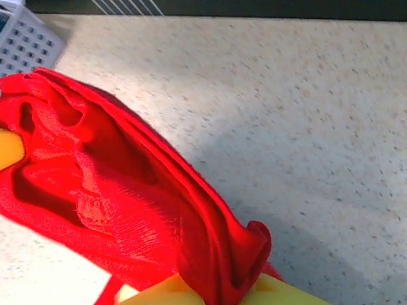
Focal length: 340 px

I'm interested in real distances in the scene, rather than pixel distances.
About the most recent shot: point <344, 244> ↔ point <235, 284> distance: 20.2 cm
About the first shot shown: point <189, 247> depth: 7.5 cm
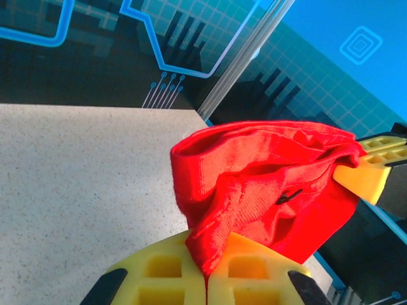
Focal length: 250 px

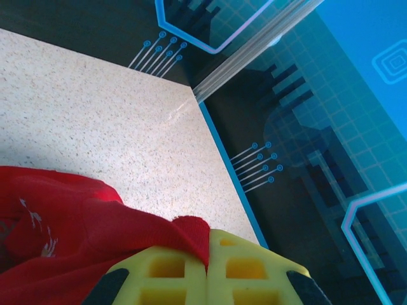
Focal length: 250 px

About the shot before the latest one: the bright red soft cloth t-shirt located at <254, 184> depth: 9.0 cm
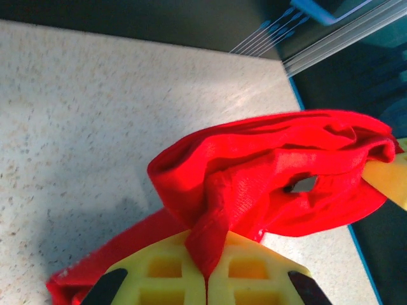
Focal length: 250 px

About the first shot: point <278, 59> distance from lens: 33.2 cm
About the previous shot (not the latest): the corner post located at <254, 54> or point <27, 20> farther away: the corner post located at <254, 54>
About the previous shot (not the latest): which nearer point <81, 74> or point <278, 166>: point <81, 74>
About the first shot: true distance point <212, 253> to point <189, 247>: 0.6 cm
